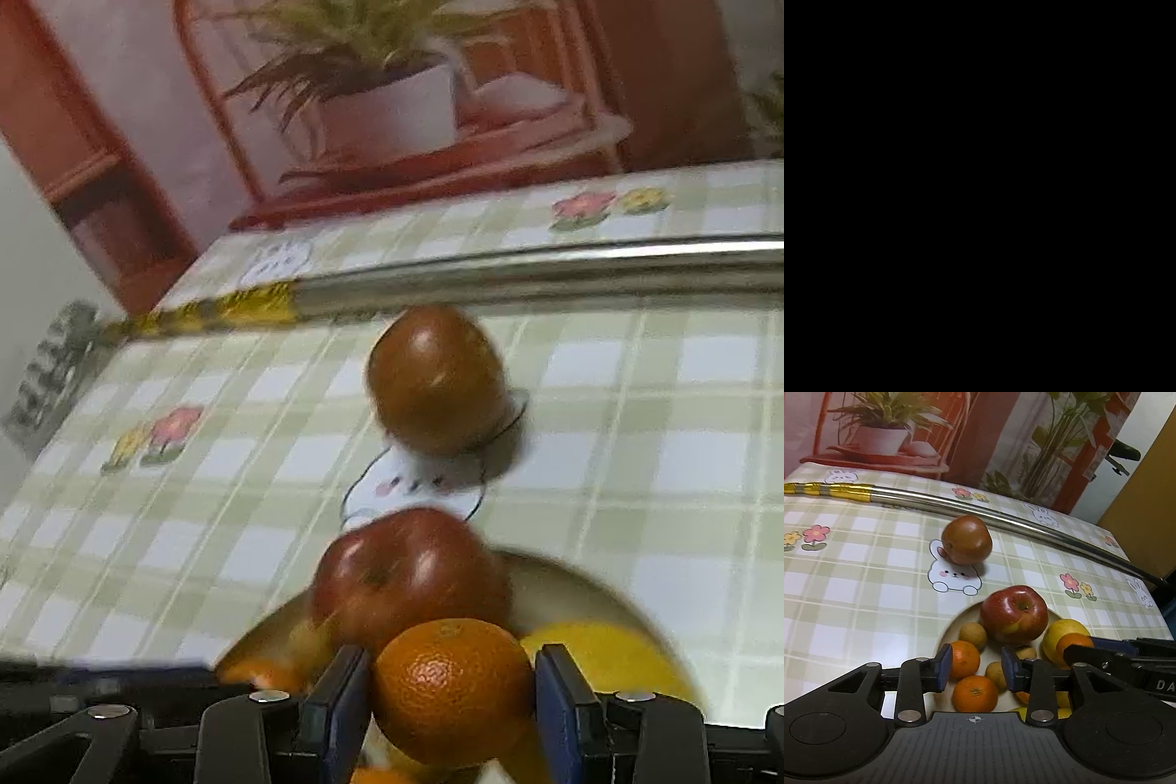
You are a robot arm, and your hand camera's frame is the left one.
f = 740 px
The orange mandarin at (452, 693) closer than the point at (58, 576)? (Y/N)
Y

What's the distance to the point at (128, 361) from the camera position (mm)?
595 millimeters

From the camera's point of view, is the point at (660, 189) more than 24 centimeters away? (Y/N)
Y

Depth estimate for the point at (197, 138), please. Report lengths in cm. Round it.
80 centimeters

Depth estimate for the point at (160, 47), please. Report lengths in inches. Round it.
28 inches

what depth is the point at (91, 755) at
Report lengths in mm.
74 millimeters

